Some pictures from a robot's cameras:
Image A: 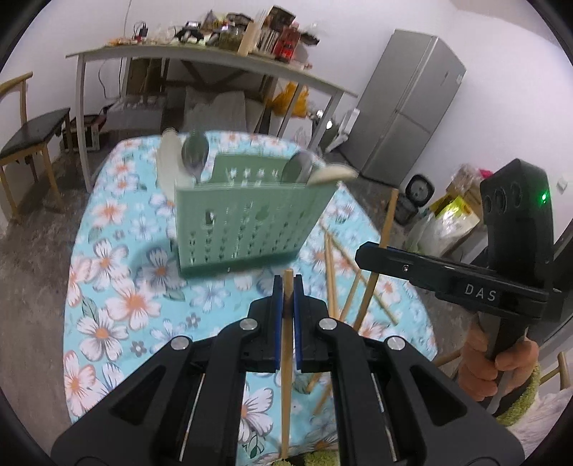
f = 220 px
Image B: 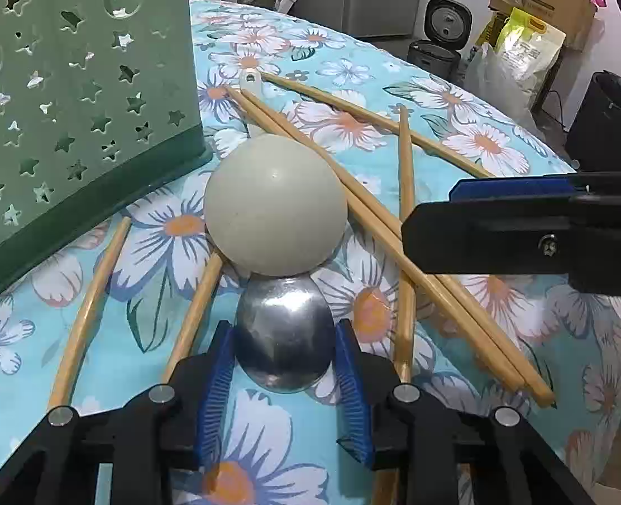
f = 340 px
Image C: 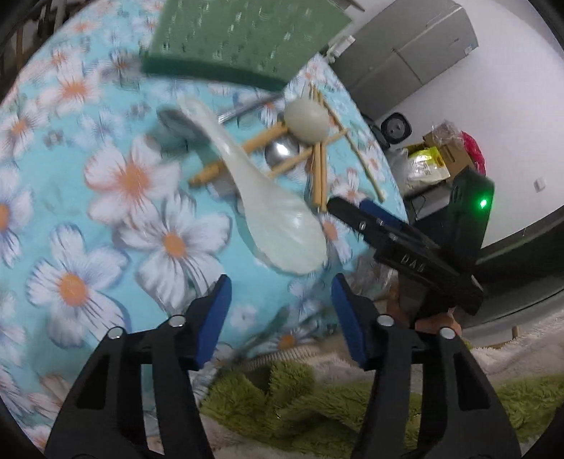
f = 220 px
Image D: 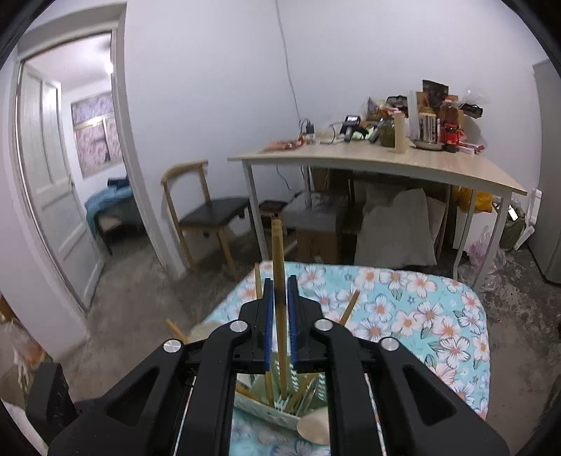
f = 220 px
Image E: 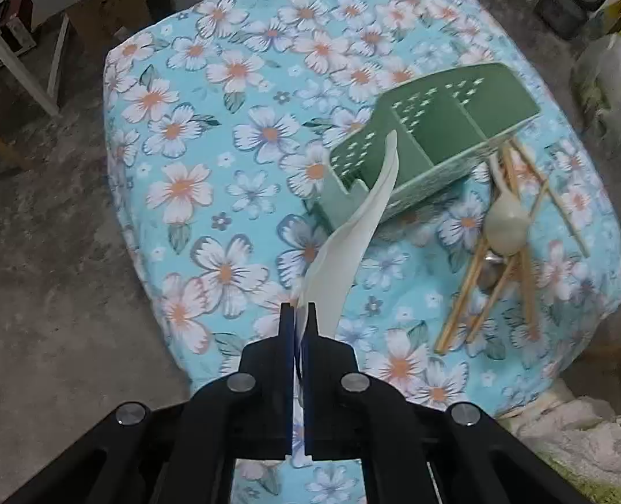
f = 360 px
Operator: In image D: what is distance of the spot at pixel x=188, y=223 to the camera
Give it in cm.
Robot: 115.1 centimetres
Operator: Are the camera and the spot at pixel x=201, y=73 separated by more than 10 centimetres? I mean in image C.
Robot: Yep
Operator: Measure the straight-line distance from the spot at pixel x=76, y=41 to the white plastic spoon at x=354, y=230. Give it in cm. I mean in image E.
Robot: 139.5 centimetres
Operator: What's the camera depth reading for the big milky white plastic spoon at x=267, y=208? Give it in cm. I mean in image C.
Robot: 17.7 centimetres
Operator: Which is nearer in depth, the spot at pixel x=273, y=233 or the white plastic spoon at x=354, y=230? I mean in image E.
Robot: The white plastic spoon at x=354, y=230
